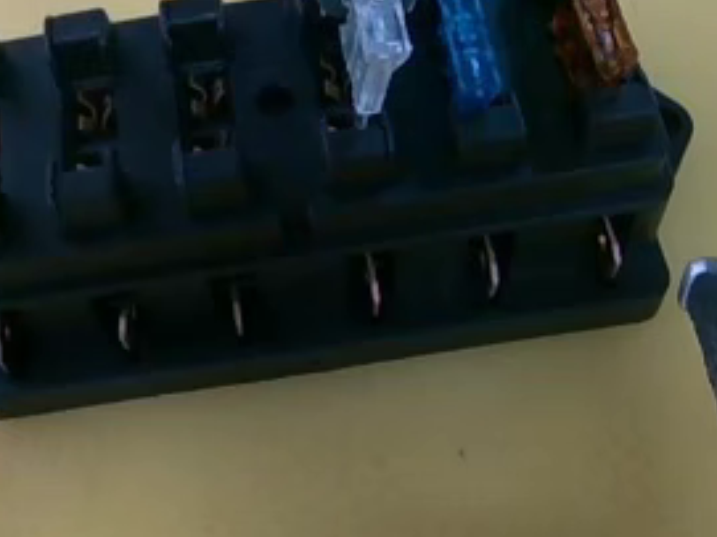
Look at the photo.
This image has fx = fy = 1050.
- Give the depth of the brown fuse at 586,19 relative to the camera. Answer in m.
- I'd estimate 0.127 meters.
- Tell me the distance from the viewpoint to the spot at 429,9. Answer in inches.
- It's about 5.2 inches away.
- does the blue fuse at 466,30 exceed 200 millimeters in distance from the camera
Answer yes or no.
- No
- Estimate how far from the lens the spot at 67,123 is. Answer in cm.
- That's 12.8 centimeters.
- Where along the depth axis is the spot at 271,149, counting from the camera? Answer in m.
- Depth: 0.125 meters.
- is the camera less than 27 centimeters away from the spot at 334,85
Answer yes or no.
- Yes
